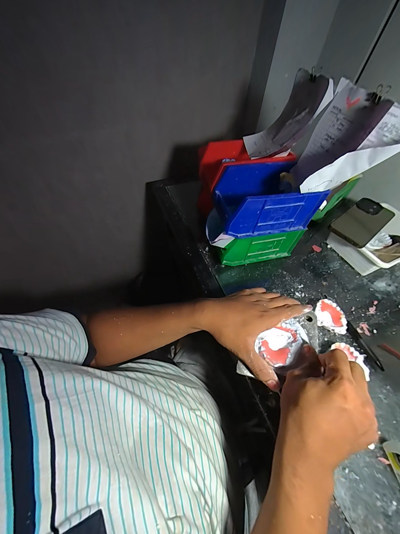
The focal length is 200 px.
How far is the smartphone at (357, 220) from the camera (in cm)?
44.1
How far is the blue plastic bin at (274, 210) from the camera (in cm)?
37.2
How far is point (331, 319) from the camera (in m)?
0.355
